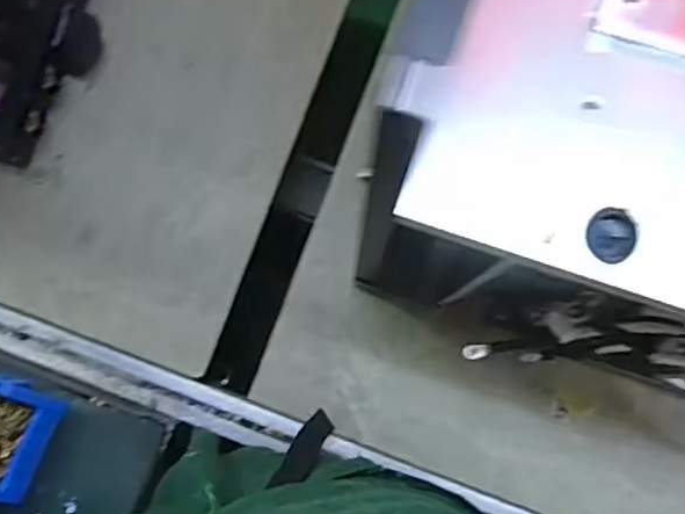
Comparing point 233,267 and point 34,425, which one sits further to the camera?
point 233,267

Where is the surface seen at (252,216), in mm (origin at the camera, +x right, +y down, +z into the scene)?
(-94, -39, 719)

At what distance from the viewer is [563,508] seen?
65.9 cm

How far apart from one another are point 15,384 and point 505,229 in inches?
18.13

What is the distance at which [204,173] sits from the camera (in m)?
0.727

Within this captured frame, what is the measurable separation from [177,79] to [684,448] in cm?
62.8

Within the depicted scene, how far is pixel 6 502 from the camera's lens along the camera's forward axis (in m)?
0.610

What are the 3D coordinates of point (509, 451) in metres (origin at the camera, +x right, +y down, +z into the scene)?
(0.159, 0.189, 0.660)

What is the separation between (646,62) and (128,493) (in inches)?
22.12

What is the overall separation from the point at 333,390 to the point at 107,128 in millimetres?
359

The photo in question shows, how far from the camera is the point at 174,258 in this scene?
708 millimetres

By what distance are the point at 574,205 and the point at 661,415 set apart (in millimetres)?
401

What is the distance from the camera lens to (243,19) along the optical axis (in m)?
0.747

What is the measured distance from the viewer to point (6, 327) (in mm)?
695

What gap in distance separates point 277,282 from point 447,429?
223 millimetres

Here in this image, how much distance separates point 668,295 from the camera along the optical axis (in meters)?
0.374

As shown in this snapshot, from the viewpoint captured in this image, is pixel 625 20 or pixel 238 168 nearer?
pixel 625 20

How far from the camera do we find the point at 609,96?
0.394m

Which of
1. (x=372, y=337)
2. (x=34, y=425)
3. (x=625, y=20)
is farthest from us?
(x=372, y=337)

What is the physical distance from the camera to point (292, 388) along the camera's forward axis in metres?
0.687

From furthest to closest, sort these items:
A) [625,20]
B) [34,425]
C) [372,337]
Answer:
[372,337] > [34,425] > [625,20]

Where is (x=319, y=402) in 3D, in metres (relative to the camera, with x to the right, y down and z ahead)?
(-0.024, 0.147, 0.684)

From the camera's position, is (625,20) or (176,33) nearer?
(625,20)
